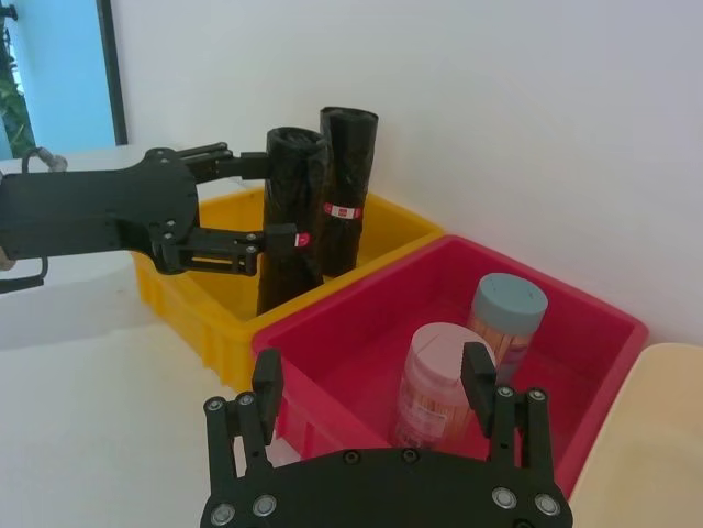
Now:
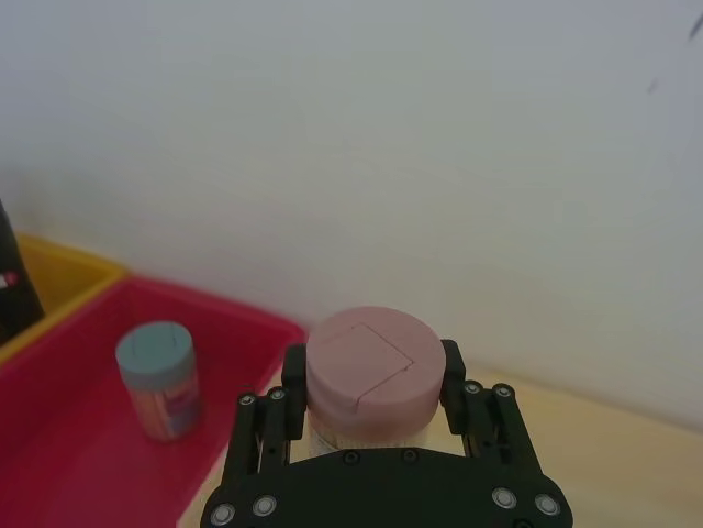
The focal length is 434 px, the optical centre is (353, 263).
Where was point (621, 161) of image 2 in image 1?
out of view
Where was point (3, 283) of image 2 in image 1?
[352, 215]
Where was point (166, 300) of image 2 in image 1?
[486, 263]
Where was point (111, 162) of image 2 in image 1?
[477, 126]
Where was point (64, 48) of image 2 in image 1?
[480, 20]
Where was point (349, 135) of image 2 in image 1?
out of view
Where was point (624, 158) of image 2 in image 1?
out of view
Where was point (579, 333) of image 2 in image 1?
out of view
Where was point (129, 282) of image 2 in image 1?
[454, 238]
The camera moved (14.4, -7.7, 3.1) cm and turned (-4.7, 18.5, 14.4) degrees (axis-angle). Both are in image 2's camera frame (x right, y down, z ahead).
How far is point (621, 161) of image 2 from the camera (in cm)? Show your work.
Same point in image 1: out of view, so can't triangulate
Depth: about 22.5 cm
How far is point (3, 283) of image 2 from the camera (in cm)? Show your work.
Same point in image 1: (352, 215)
Lens distortion: small
With the camera's turn undone = (352, 215) rotated by (4.7, -18.5, -14.4) degrees = (189, 195)
Shift in x = 189 - 3 = 186 px
Pixels from centre = 189 - 353 = -164 px
Depth = (focal length * move right - pixels from centre * move ahead) / shift = (434 * 14.4 - (-164) * 3.1) / 186 = (6249.6 - (-508.4)) / 186 = 6758 / 186 = 36.3 cm
